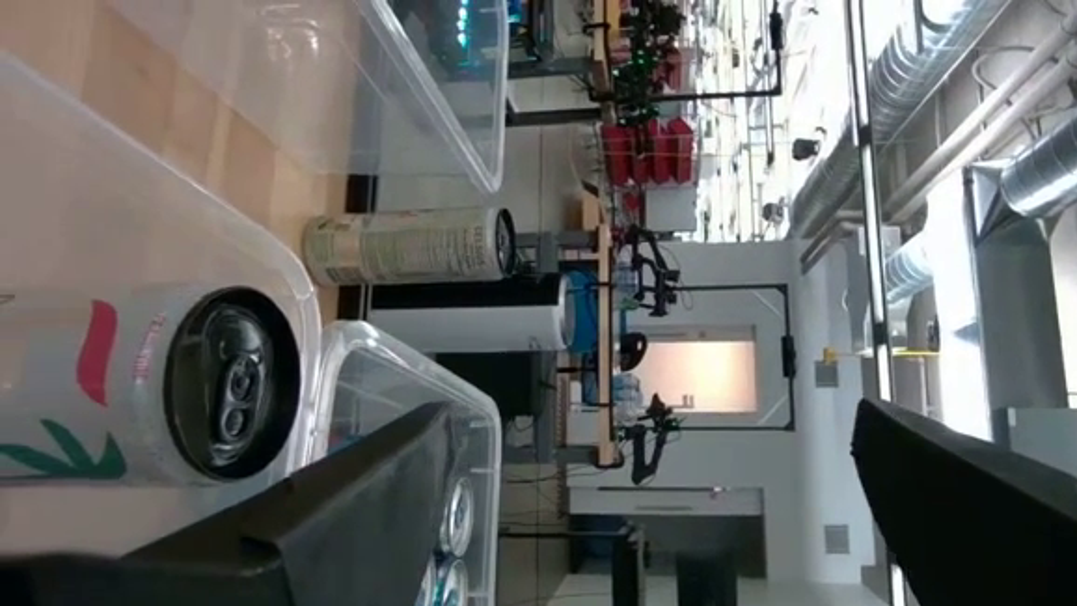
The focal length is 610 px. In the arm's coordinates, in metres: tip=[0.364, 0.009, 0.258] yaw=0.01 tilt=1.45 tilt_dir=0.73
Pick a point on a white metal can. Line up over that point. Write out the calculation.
White metal can: pixel (461, 509)
Going straight down, the gripper lands: left of the picture
Error right in the picture ≈ 0.294 m
Error up in the picture ≈ 0.008 m
Picture right, in the arm's axes = (cos(yaw), sin(yaw)) = (cos(0.01), sin(0.01)) = (1.000, 0.010)
Picture up, in the arm's axes = (-sin(yaw), cos(yaw)) = (-0.010, 1.000)
Move = error right × picture right + error up × picture up = 0.294 × (1.000, 0.010) + 0.008 × (-0.010, 1.000) = (0.294, 0.011) m
Goal = tip + move = (0.364, 0.009) + (0.294, 0.011) = (0.658, 0.020) m
Length of the move = √(0.294² + 0.011²) = 0.294 m
Lined up before moving (within 0.02 m)? 0.294 ≥ 0.02, so no
